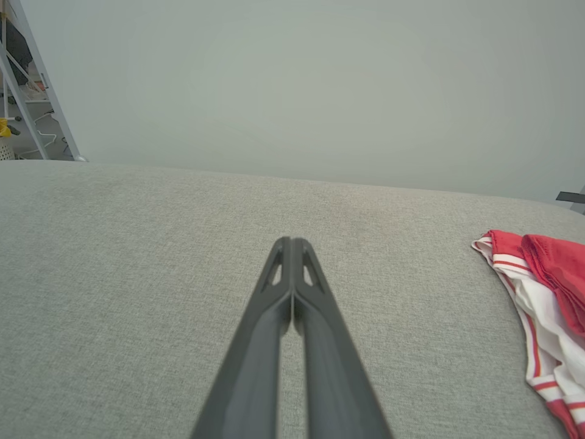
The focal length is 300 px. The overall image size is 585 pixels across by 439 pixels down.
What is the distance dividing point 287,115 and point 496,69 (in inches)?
14.55

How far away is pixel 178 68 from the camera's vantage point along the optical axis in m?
0.601

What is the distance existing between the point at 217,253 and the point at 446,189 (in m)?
0.527

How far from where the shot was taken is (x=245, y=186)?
0.434m

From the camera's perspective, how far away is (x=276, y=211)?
37.0 cm

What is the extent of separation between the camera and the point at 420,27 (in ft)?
1.592

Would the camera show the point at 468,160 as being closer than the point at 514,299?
No

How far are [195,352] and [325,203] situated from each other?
0.241 m

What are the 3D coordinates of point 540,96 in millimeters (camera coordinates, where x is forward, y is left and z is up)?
(507, -421, 208)

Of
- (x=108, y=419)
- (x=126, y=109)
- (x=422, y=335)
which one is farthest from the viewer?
(x=126, y=109)

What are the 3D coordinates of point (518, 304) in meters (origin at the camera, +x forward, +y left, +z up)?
(0.254, -0.189, -0.071)

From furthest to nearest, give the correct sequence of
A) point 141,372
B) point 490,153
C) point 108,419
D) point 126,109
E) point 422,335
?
point 126,109 → point 490,153 → point 422,335 → point 141,372 → point 108,419

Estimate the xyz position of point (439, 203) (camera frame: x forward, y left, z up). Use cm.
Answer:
(41.2, -19.9, 2.1)

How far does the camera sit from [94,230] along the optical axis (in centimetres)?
32.7

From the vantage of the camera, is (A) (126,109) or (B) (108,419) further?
(A) (126,109)

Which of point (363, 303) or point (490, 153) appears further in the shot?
point (490, 153)

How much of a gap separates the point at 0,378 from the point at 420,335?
0.310m

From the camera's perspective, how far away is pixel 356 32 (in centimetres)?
50.6

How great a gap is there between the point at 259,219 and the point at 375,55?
378 millimetres

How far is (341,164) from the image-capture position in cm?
65.1

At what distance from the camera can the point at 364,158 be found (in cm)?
63.3

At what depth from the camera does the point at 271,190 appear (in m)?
0.422

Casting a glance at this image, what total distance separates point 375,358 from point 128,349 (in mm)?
182
